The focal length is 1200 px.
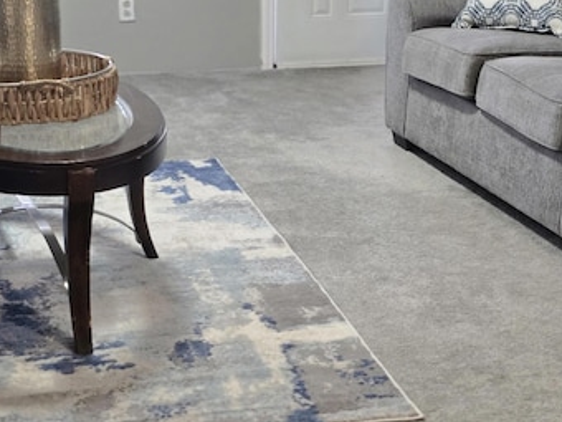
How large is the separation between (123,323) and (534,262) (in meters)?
1.19

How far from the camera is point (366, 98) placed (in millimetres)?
5215

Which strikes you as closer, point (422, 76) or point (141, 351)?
point (141, 351)

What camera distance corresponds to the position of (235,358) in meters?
2.70

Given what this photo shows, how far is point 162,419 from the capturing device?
8.01 feet

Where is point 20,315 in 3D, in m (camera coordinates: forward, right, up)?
(2.91, -0.62, -0.25)

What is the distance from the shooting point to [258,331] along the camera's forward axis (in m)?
2.84

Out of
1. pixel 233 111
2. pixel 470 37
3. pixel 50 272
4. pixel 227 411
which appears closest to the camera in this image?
pixel 227 411

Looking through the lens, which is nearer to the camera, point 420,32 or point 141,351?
point 141,351

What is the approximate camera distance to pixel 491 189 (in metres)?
3.78

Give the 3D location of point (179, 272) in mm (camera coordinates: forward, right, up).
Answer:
(3181, -267, -160)

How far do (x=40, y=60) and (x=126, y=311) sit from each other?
63 cm

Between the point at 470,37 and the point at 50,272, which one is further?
the point at 470,37

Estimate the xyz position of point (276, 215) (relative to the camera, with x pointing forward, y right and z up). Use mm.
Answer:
(3679, -12, -15)

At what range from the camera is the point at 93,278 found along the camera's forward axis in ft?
10.2

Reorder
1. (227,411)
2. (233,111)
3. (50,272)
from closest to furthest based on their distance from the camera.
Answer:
(227,411) → (50,272) → (233,111)

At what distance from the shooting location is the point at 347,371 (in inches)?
104

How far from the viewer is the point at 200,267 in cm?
322

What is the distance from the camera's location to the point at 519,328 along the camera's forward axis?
2.91m

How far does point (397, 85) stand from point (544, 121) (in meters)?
1.09

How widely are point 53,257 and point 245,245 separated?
54 cm

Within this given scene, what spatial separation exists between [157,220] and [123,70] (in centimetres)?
210

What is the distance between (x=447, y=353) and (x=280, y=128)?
2078mm
